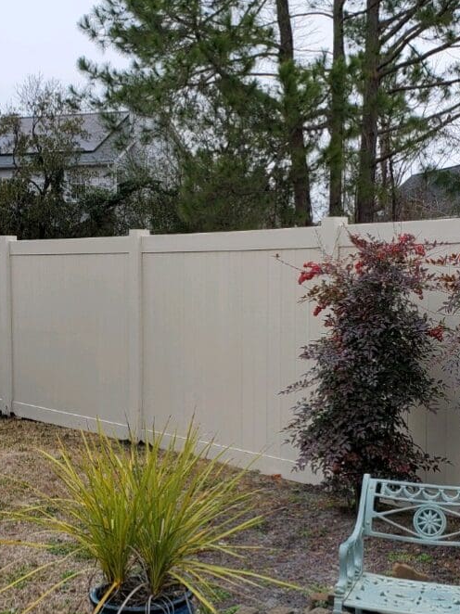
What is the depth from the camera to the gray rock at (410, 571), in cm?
471.1
